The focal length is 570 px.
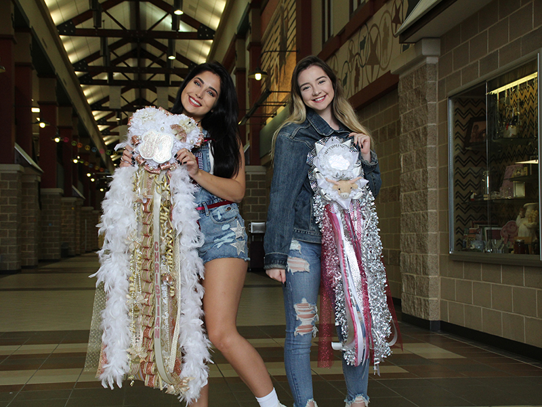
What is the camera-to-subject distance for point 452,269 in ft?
16.3

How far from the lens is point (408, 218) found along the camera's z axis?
5.55 metres

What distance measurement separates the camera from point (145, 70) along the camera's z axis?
22072 mm

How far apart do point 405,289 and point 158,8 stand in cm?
1757

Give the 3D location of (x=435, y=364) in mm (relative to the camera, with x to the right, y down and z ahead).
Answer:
(1072, 1046, 3733)

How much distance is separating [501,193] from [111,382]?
3450 mm

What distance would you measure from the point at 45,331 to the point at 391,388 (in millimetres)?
3483

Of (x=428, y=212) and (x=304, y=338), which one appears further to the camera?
(x=428, y=212)

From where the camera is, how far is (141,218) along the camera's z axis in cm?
200

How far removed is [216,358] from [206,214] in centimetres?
218

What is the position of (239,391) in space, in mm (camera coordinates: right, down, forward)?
(-171, 1021, 3095)

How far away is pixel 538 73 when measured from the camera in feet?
12.7

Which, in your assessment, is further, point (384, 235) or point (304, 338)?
point (384, 235)

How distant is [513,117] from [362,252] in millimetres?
2635

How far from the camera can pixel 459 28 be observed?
493 centimetres

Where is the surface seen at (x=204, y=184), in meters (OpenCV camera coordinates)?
(-0.24, -0.07, 2.06)

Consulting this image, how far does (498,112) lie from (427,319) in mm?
1906

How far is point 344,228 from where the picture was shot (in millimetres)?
2161

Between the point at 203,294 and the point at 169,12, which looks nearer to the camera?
the point at 203,294

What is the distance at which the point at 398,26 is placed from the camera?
6.25m

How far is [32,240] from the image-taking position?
609 inches

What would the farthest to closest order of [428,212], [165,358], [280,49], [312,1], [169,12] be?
[169,12]
[280,49]
[312,1]
[428,212]
[165,358]

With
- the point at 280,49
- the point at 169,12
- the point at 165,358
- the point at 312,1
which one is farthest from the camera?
the point at 169,12
